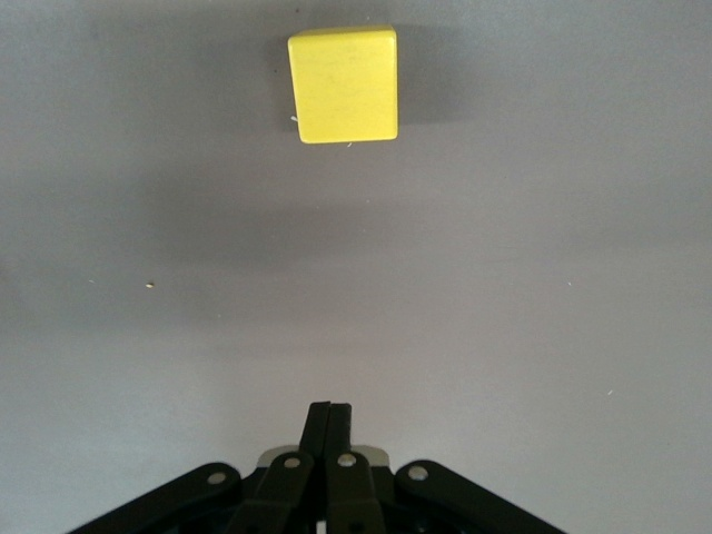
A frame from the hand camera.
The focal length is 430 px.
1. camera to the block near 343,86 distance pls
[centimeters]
20.2
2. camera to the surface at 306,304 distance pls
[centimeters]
33.1
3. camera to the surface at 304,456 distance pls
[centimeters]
11.8
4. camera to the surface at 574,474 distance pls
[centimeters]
42.8
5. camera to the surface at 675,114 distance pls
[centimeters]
24.5
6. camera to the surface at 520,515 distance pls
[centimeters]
9.3
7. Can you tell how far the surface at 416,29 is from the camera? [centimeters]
23.0
